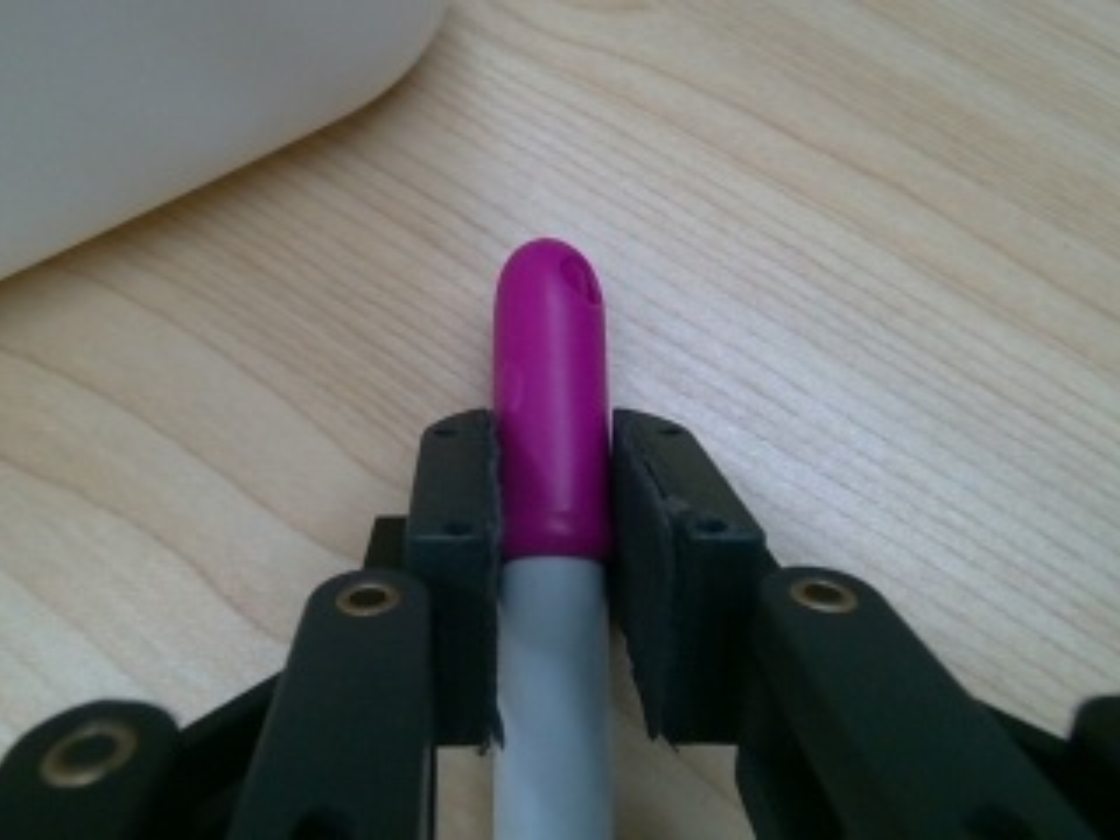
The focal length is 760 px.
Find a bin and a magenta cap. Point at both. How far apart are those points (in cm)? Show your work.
Bin: at (12, 141), depth ≈ 9.2 cm
Magenta cap: at (551, 404), depth ≈ 9.1 cm
Offset across the image ≈ 7.3 cm
Depth offset = 9.2 - 9.1 = 0.1 cm
Total distance = sqrt(offset across the image^2 + depth offset^2) = sqrt(7.3^2 + 0.1^2) = 7.3 cm
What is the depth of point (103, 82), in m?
0.092
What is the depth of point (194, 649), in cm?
10.7
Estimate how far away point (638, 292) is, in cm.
12.4
